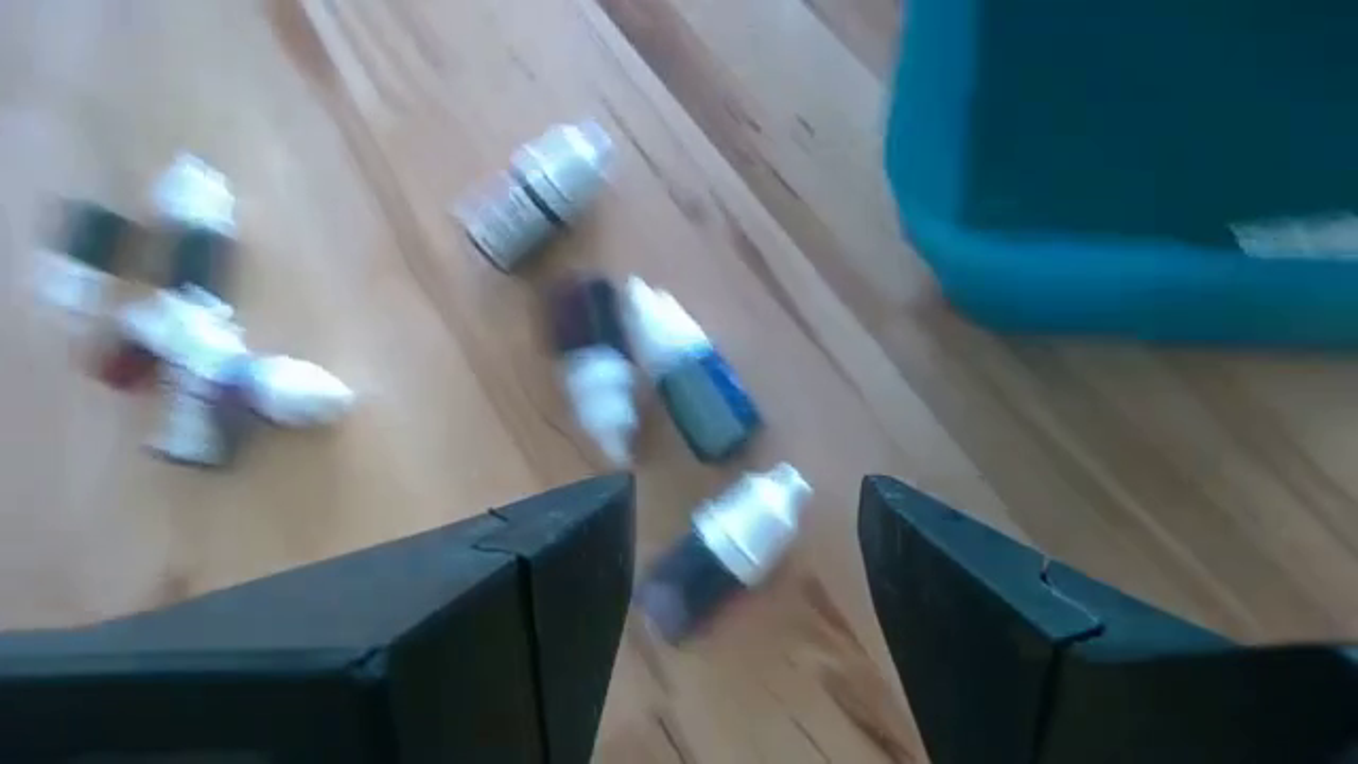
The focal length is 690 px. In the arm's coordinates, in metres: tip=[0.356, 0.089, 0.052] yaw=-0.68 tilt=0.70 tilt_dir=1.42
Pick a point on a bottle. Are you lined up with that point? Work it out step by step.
Bottle: at (718, 563)
Where the gripper would land if it went straight down: (837, 515)
Error right in the picture ≈ -0.023 m
Error up in the picture ≈ -0.011 m
Picture right, in the arm's axes = (cos(yaw), sin(yaw)) = (cos(-0.68), sin(-0.68)) = (0.778, -0.629)
Picture up, in the arm's axes = (-sin(yaw), cos(yaw)) = (0.629, 0.778)
Move = error right × picture right + error up × picture up = -0.023 × (0.778, -0.629) + (-0.011) × (0.629, 0.778) = (-0.025, 0.006) m
New position = tip + move = (0.356, 0.089) + (-0.025, 0.006) = (0.331, 0.095) m
Length of the move = √((-0.025)² + 0.006²) = 0.026 m
Lined up (within 0.02 m)? 0.026 ≥ 0.02, so no
